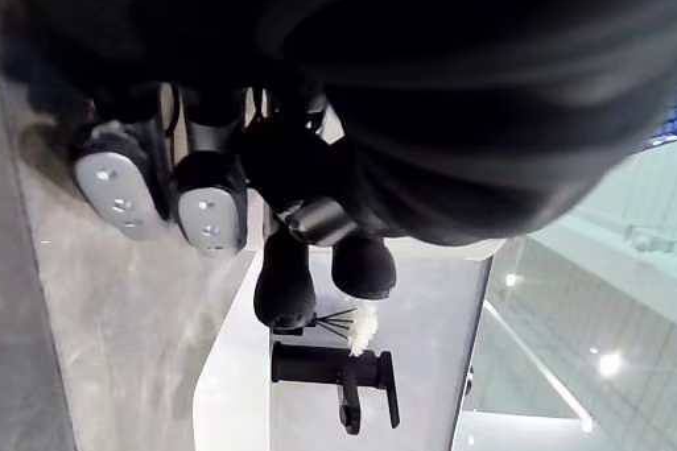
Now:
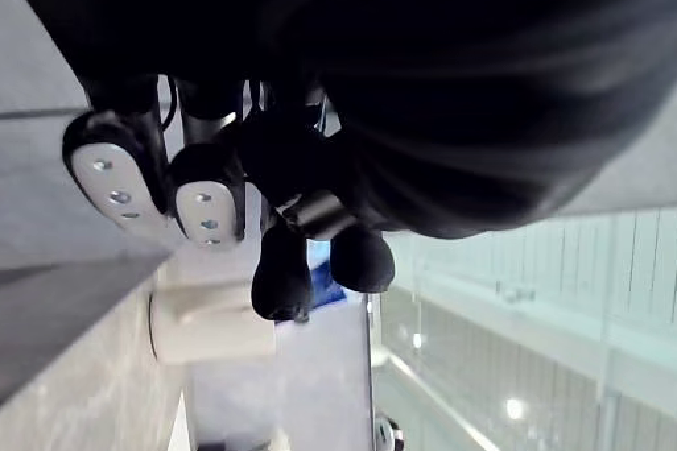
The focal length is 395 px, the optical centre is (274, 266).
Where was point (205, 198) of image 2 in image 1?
moved
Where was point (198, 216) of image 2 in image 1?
moved
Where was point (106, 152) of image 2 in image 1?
moved
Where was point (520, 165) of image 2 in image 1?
on the gripper
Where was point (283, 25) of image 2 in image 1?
on the gripper
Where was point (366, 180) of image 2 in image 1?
on the gripper
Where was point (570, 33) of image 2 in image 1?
on the gripper
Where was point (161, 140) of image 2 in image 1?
on the gripper
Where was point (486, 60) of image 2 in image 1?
on the gripper
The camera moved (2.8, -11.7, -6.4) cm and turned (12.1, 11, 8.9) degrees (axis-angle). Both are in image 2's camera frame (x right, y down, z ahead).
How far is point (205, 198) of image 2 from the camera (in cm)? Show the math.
In image 1: it moved, so can't triangulate
Depth by eye ≈ 9.7 cm
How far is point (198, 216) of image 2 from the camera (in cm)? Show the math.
In image 1: it moved, so can't triangulate
Depth by eye ≈ 10.3 cm
